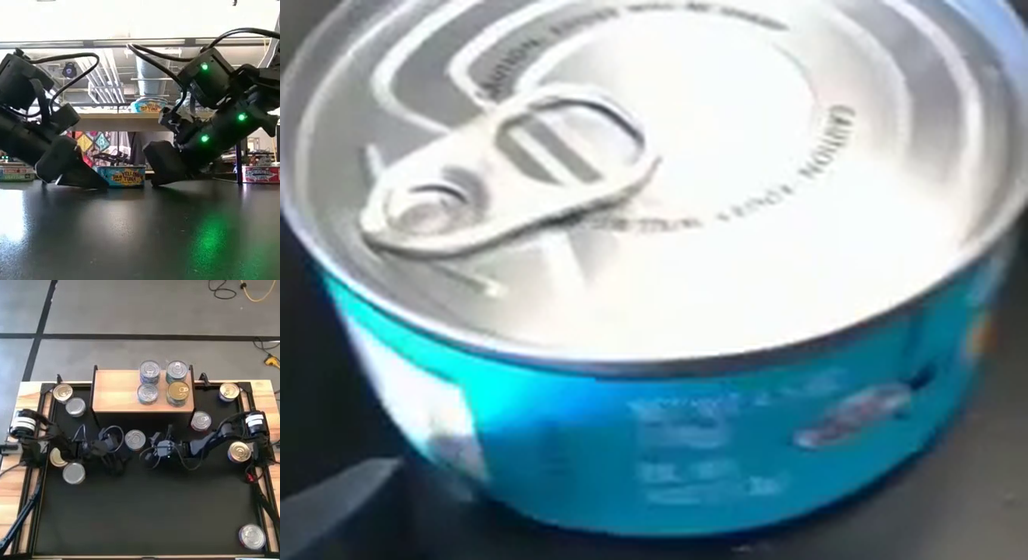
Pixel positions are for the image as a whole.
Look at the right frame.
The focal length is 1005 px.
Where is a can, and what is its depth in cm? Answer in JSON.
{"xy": [664, 224], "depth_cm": 9.8}
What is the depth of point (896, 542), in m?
0.112
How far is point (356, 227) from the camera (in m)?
0.098
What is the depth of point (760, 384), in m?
0.092
